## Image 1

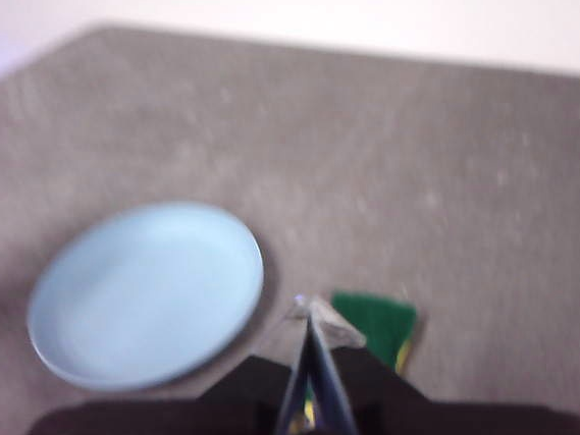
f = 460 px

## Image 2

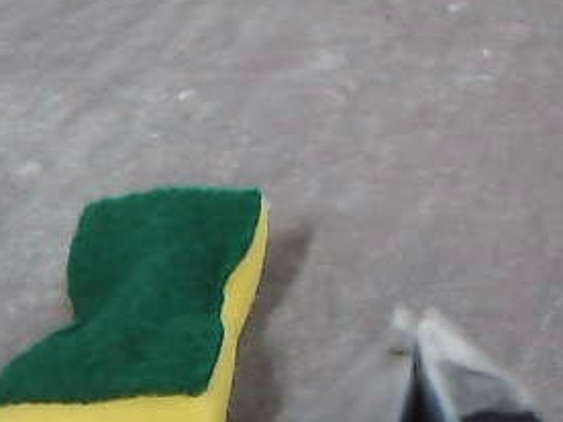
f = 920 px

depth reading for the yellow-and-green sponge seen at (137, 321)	29 cm.
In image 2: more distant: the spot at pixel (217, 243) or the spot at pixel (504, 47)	The spot at pixel (504, 47).
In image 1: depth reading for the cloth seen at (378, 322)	35 cm.
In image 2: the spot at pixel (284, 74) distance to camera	49 cm.
